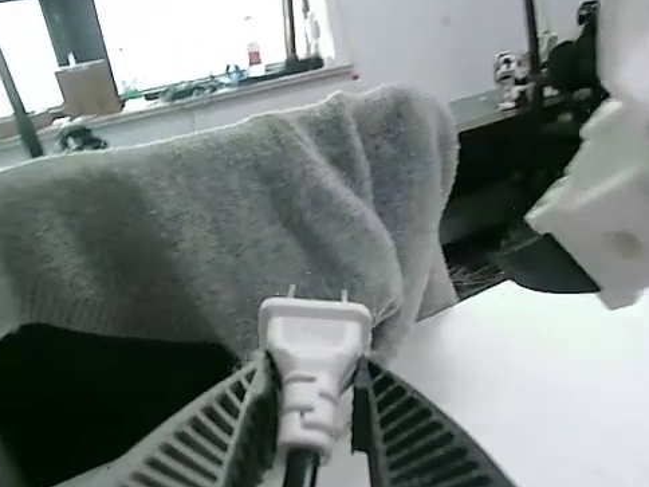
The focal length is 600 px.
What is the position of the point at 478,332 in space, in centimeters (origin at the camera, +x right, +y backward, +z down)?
(14.5, -57.0, 8.4)

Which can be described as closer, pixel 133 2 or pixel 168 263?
pixel 168 263

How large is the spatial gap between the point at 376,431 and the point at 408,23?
10.484ft

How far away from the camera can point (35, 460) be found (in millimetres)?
493

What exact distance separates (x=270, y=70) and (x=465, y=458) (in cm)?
307.2

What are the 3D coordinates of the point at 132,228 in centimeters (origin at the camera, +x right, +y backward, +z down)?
(-12.6, -39.8, -1.0)

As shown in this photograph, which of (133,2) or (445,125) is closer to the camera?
(445,125)

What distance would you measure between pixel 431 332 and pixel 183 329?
252 mm

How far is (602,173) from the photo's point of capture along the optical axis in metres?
0.173

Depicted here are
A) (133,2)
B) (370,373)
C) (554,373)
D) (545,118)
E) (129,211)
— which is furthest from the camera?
(133,2)

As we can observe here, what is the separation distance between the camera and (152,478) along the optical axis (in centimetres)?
8.8

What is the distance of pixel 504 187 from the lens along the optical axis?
2.227 metres

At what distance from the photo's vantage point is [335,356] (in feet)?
0.413

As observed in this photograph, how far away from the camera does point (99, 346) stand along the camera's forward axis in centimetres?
44.3

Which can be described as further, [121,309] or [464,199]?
[464,199]

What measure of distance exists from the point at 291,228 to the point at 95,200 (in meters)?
0.128

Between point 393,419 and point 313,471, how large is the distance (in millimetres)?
19

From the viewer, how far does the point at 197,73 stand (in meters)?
2.903

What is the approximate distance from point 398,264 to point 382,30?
2.818 meters

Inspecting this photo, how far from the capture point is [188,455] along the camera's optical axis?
0.093 metres

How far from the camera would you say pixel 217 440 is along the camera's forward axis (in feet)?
0.326

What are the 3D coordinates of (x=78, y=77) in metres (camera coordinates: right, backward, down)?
(-1.014, -2.513, -0.684)

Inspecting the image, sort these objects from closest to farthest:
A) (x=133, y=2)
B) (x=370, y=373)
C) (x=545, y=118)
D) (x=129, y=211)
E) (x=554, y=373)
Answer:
(x=370, y=373) → (x=129, y=211) → (x=554, y=373) → (x=545, y=118) → (x=133, y=2)
